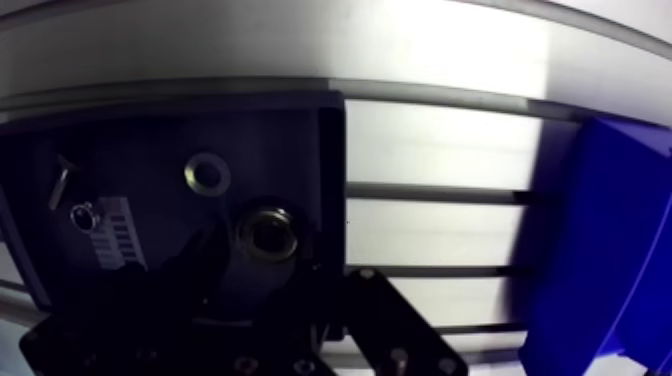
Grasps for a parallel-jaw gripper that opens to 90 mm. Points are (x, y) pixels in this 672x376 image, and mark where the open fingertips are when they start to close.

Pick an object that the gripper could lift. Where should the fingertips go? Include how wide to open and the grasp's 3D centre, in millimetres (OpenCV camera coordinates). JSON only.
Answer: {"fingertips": [[66, 229], [123, 192]], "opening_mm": 57, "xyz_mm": [-136, 8, 186]}

